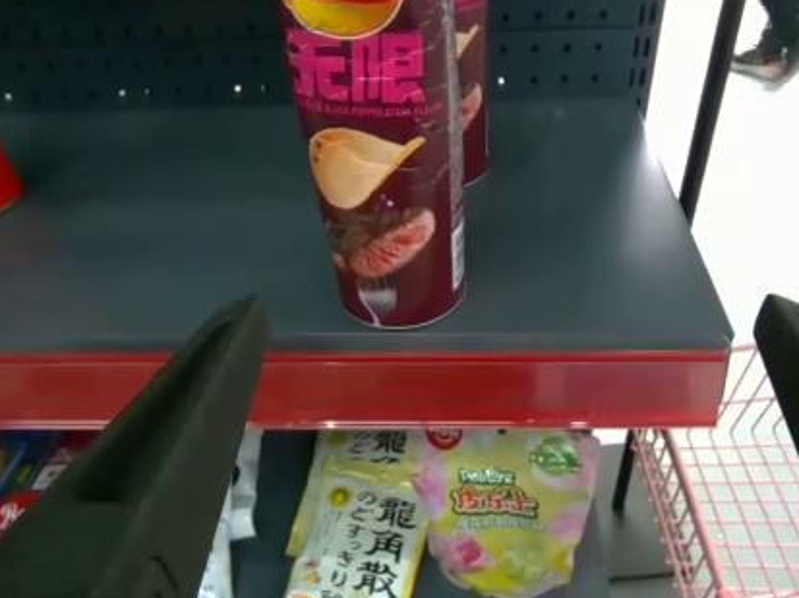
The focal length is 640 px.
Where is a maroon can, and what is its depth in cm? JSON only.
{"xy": [370, 37], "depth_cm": 22.2}
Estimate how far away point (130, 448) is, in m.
0.085
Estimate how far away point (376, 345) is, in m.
0.310
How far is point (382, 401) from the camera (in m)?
0.315
